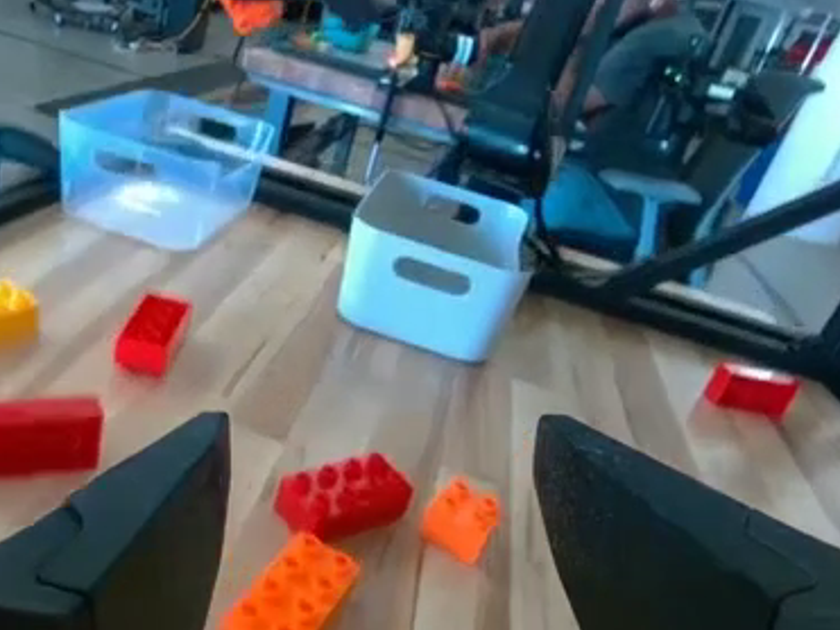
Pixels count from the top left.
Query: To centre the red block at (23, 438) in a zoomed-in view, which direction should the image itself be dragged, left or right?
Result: right
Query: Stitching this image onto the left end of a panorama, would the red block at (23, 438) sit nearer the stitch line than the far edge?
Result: no
